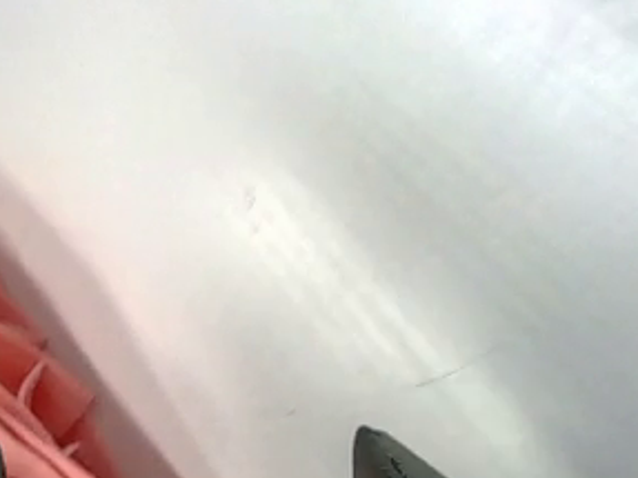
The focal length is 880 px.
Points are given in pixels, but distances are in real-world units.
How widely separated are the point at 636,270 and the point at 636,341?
14mm

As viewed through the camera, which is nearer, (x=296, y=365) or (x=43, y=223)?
(x=296, y=365)

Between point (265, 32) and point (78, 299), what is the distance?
102 millimetres

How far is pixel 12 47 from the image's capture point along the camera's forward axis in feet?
0.952

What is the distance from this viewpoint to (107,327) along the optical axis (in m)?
0.265

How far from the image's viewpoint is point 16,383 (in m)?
0.254

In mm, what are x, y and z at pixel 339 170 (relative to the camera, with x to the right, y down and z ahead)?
(4, -16, 221)

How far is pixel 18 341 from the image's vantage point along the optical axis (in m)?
0.259

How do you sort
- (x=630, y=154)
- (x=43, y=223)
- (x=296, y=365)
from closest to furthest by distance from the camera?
(x=630, y=154), (x=296, y=365), (x=43, y=223)

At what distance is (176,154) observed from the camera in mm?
250

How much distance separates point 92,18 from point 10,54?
0.133 ft

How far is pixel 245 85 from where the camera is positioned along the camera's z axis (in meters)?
0.237

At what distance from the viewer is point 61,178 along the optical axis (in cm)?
27.7

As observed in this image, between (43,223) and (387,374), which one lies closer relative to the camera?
(387,374)

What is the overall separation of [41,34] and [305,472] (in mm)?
163

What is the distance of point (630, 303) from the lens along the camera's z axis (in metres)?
0.184

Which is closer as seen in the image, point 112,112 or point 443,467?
point 443,467

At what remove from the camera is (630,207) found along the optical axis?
0.185 m

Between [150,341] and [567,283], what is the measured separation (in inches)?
4.78

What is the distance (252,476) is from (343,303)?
0.183 feet

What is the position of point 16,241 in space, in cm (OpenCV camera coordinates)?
(-10.2, 0.0, 28.9)

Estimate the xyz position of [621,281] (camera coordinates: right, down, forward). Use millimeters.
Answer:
(60, 9, 185)

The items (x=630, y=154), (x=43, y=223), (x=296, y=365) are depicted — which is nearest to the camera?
(x=630, y=154)
